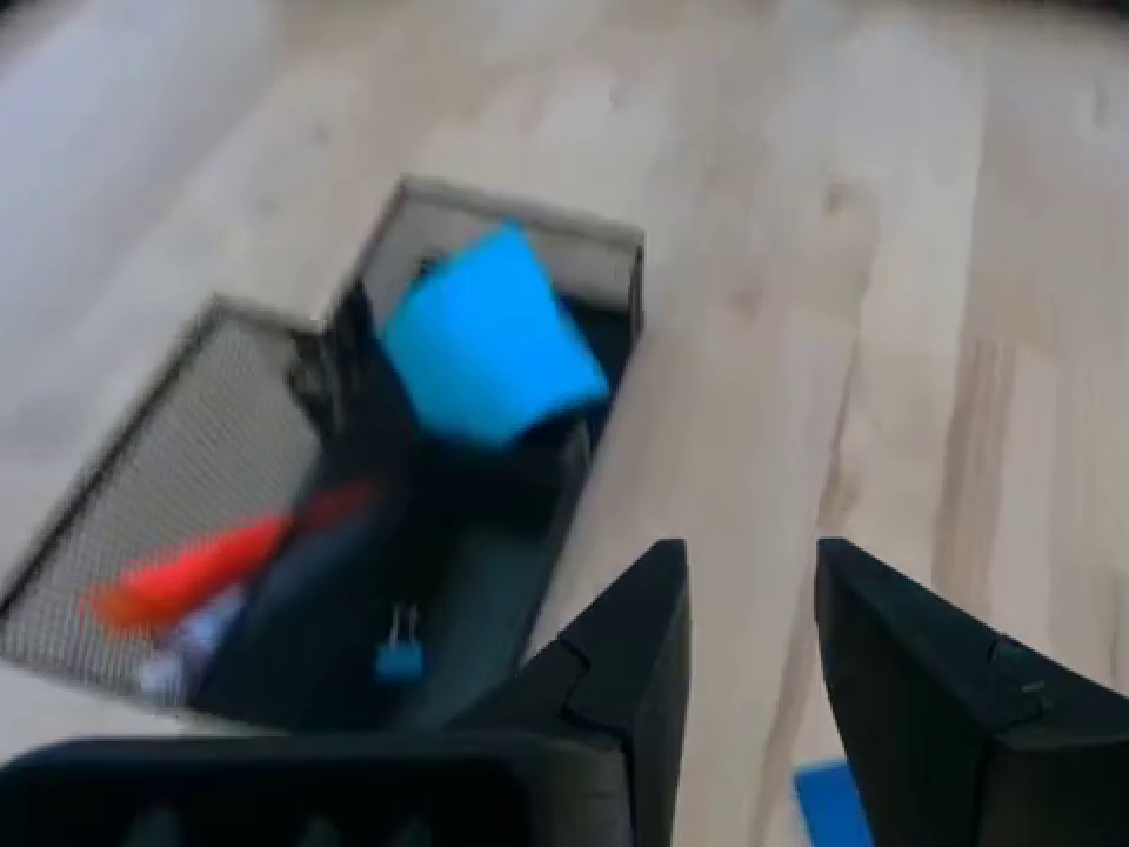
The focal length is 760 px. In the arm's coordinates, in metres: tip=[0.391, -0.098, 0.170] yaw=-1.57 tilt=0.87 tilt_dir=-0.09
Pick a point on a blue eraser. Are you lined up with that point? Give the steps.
Blue eraser: at (492, 361)
Spot straight below the gripper: (645, 740)
Gap right in the image ≈ -0.065 m
Gap up in the image ≈ 0.130 m
Image right, in the arm's axes = (cos(yaw), sin(yaw)) = (cos(-1.57), sin(-1.57)) = (0.001, -1.000)
Image up, in the arm's axes = (-sin(yaw), cos(yaw)) = (1.000, 0.001)
Move = gap right × image right + gap up × image up = -0.065 × (0.001, -1.000) + 0.130 × (1.000, 0.001) = (0.130, 0.065) m
Target = tip + move = (0.391, -0.098) + (0.130, 0.065) = (0.521, -0.033) m
Length of the move = √(0.130² + 0.065²) = 0.145 m
Lined up (within 0.02 m)? 0.145 ≥ 0.02, so no
